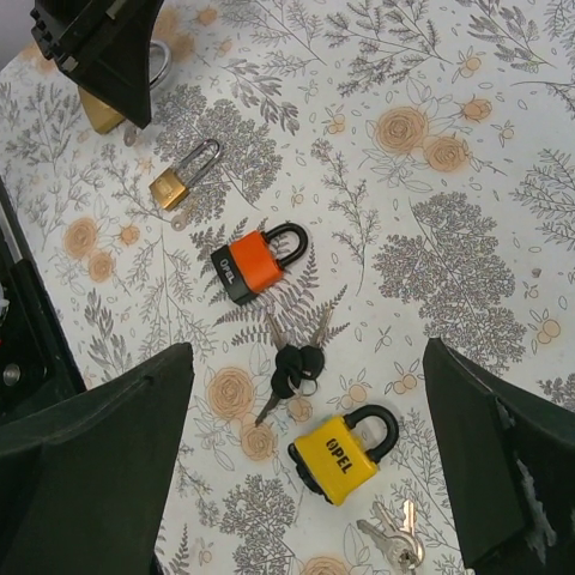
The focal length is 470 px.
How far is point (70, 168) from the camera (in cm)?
45.9
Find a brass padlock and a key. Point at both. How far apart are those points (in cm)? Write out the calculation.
Brass padlock: pixel (170, 188), depth: about 39.9 cm
Key: pixel (314, 359), depth: about 33.4 cm
Difference in the image plane: about 18.2 cm
Depth difference = 39.9 - 33.4 = 6.5 cm
Distance = sqrt(difference in the image plane^2 + depth difference^2) = sqrt(18.2^2 + 6.5^2) = 19.3 cm
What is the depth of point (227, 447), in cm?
34.8
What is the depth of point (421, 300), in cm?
32.5
